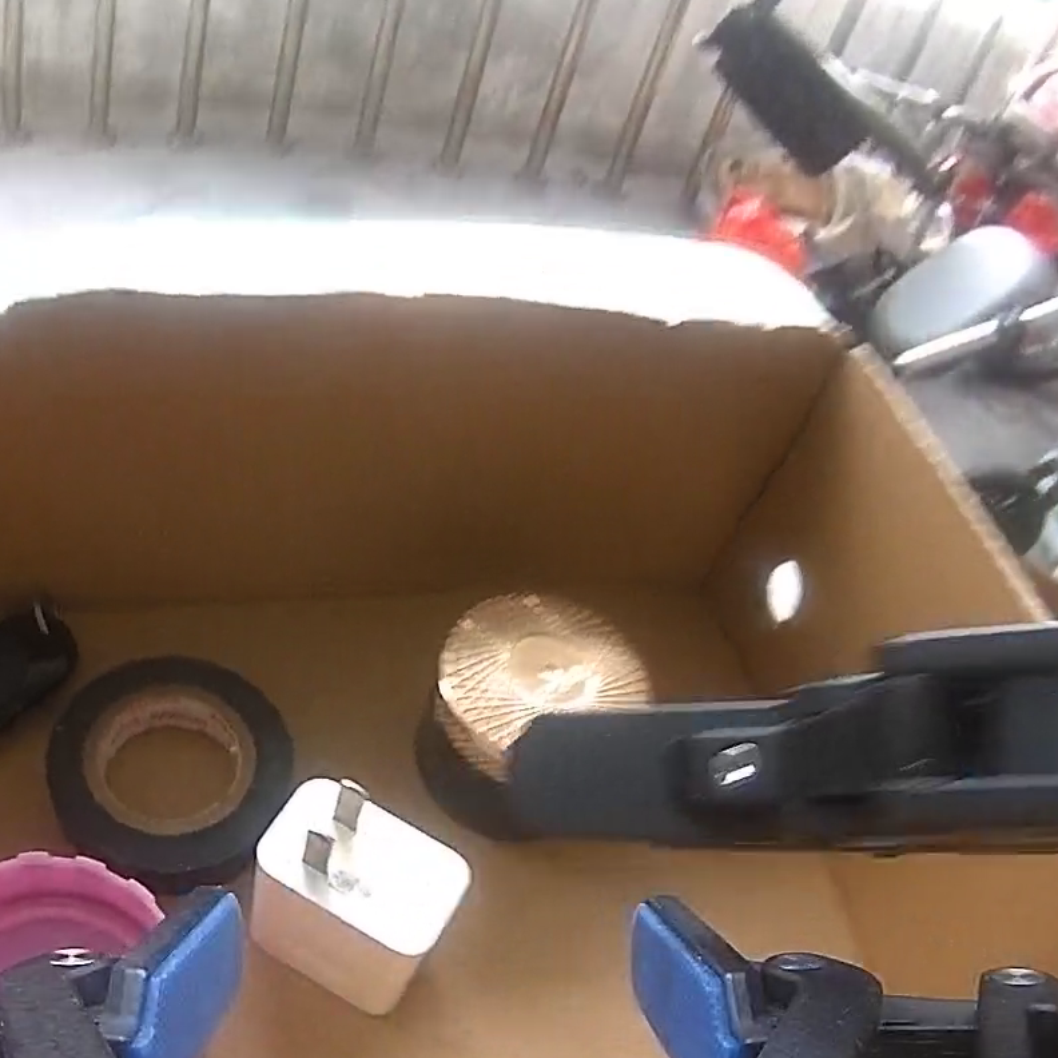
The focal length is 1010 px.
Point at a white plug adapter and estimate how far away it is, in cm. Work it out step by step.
Position in the image: (357, 913)
Edge pixels: (262, 838), (433, 948)
Apparent size = sqrt((433 - 262)**2 + (948 - 838)**2) = 203 px
Actual size ~ 4.3 cm
Distance from the camera = focal length * actual size / apparent size = 1010 * 4.3 / 203 = 21.4 cm
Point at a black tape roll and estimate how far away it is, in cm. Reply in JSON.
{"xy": [168, 760], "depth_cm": 26.0}
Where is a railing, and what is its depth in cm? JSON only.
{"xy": [168, 39], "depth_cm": 126.8}
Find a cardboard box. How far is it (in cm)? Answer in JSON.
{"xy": [275, 424], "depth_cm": 26.0}
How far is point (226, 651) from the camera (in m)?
0.290
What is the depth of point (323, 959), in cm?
21.9
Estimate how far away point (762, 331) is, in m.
0.261
